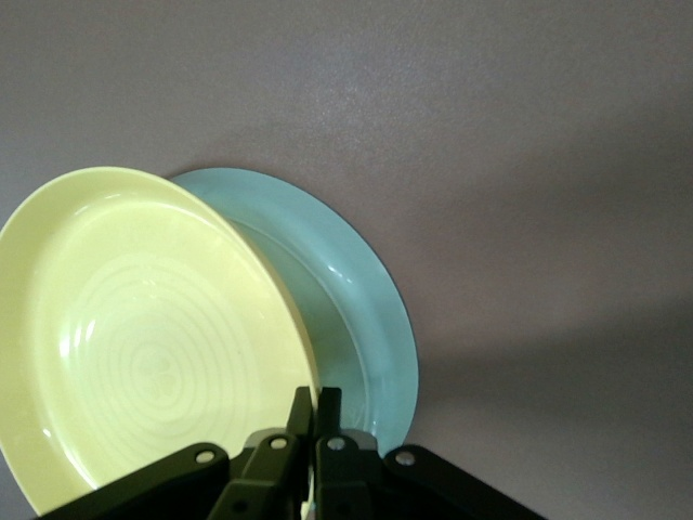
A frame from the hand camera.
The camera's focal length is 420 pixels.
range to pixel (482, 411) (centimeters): 17.2
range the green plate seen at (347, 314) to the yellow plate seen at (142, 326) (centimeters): 9.7
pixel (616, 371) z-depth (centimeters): 14.9
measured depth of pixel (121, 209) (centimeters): 18.4
